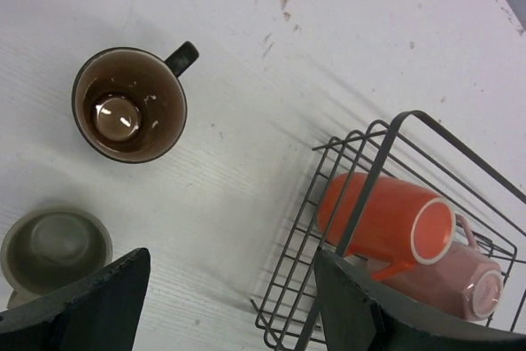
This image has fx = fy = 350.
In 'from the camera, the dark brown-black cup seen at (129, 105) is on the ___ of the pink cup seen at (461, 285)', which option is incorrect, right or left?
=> right
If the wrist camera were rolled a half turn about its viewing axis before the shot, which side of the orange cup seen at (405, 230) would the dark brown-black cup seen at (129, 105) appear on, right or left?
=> right
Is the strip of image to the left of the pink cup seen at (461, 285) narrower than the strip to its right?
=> no
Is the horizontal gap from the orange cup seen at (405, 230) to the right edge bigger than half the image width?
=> no
